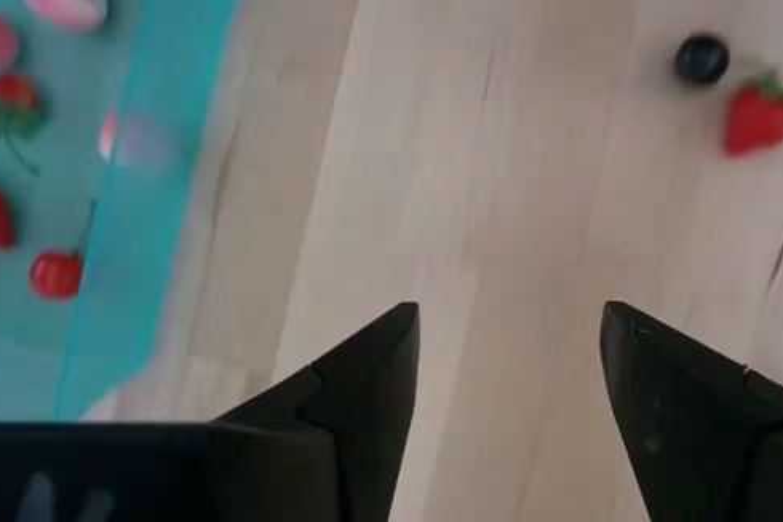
If the camera pans steadily, which direction, left or right, makes the strawberry seen at <766, 109> drop out of view soonest? left
If a crop mistakenly cut the small dark round fruit seen at <702, 58> out of the photo, which half was kept, left or right? left
